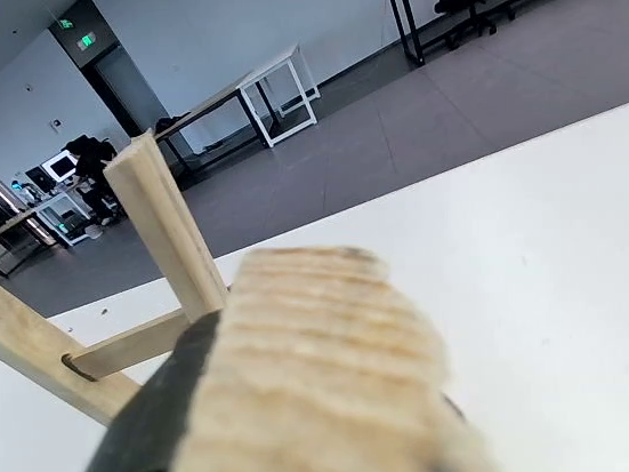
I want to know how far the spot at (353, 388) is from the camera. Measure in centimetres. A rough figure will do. Looks like 7 centimetres.
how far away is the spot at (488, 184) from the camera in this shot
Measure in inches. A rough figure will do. The camera is 15 inches from the spot at (488, 184).
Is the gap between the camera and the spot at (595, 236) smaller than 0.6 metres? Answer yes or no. yes
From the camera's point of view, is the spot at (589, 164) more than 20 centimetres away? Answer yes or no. yes
